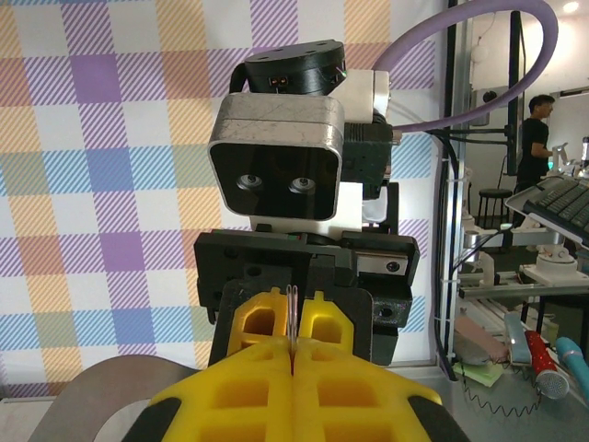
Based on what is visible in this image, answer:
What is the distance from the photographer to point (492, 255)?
47.75 inches

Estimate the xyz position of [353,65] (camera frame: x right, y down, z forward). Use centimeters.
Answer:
(12.6, -30.4, 70.0)

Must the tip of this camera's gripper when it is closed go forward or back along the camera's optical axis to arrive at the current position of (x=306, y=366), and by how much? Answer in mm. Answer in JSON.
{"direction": "back", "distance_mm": 19}

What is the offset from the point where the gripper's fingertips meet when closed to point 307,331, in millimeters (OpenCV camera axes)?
(6, 3, 34)

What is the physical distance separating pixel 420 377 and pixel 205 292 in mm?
756

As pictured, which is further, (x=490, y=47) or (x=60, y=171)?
(x=60, y=171)

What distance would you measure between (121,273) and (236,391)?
2.638 ft

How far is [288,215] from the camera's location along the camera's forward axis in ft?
0.491

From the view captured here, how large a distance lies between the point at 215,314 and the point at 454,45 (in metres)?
0.708

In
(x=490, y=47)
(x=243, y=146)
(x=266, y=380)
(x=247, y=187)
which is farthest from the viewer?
(x=490, y=47)

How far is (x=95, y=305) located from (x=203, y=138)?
1.470 feet

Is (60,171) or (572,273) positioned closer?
(60,171)

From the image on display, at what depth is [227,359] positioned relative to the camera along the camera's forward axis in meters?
0.078

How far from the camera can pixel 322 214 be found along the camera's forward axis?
0.473 feet

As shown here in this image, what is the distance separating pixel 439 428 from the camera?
0.054m

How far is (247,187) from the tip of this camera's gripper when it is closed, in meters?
0.068

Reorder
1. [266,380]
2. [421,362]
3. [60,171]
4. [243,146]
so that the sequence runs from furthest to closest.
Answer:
[421,362] → [60,171] → [243,146] → [266,380]

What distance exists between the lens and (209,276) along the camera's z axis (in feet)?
0.537

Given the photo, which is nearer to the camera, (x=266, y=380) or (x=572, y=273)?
(x=266, y=380)

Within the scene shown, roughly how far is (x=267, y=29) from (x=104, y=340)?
0.753 meters

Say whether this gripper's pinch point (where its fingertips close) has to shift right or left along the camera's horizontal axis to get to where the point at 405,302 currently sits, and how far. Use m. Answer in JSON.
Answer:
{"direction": "right", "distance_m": 0.052}

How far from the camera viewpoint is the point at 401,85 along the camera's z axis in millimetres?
708

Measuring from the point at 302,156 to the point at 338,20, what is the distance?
67.2 centimetres

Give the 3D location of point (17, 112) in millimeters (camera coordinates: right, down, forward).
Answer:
(-536, -216, 707)

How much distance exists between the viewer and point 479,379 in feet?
2.451

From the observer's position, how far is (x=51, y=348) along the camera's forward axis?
32.40 inches

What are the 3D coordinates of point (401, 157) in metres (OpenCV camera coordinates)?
(0.230, -0.134, 0.739)
